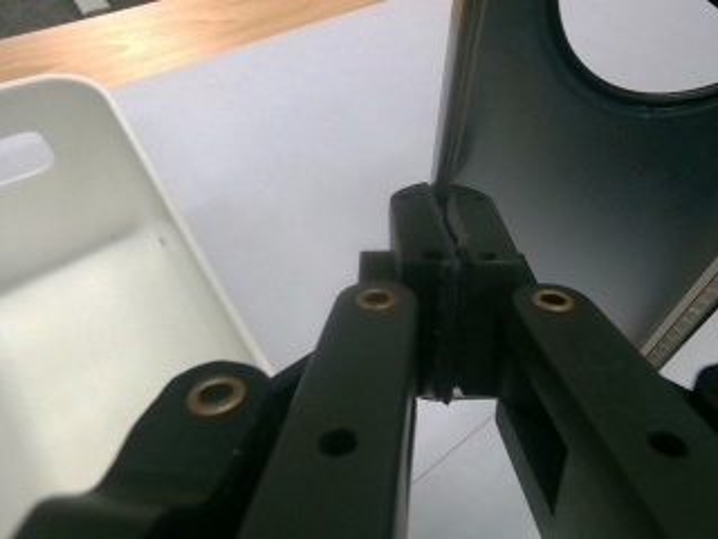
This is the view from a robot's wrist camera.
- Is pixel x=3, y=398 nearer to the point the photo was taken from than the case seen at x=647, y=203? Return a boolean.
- false
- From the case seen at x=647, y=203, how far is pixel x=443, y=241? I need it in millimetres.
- 74 mm
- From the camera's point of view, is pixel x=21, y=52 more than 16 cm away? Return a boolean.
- true
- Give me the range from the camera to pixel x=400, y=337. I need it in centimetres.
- 7.1 cm
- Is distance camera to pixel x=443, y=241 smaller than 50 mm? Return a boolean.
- false
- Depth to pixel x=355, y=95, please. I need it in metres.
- 0.342 m
